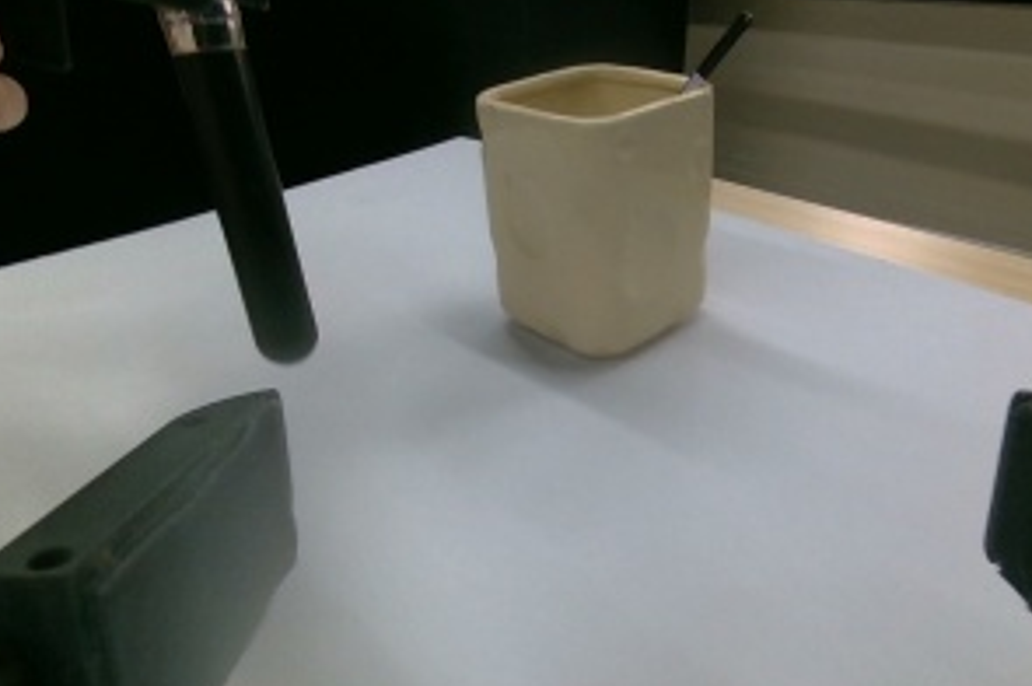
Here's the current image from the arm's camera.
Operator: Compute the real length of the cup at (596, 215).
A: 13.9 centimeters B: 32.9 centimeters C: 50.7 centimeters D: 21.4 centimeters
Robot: A: 13.9 centimeters
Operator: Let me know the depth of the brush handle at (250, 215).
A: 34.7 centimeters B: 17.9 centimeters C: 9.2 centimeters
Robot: B: 17.9 centimeters
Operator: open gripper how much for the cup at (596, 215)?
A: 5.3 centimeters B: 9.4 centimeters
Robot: B: 9.4 centimeters
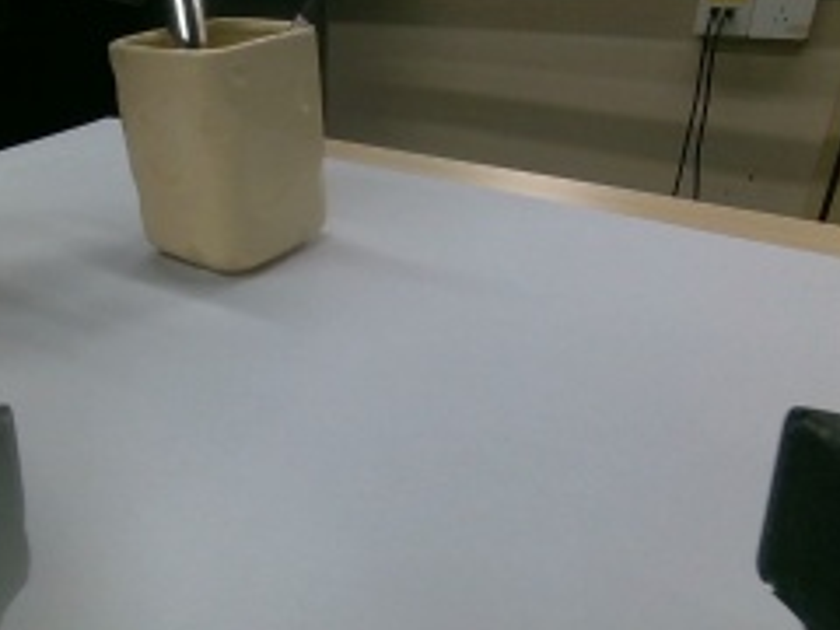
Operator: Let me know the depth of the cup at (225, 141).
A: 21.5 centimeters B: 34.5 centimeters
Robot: B: 34.5 centimeters
